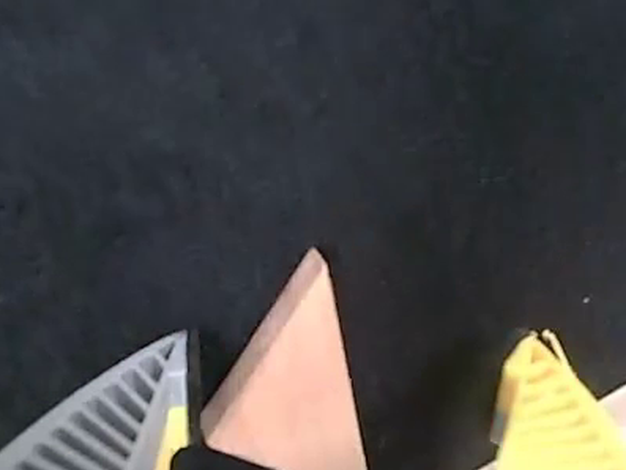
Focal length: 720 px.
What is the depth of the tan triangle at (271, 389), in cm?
12.1
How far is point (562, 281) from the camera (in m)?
0.127
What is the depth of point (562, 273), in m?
0.126
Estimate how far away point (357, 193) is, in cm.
11.3
